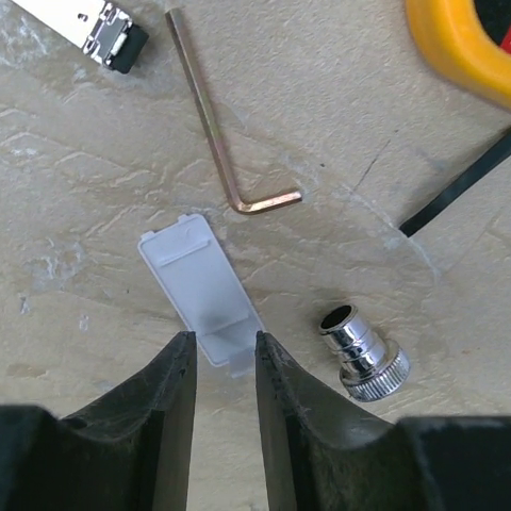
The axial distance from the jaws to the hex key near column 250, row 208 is 2.7 centimetres.
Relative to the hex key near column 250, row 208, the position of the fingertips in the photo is lower.
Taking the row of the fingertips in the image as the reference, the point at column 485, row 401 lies below it.
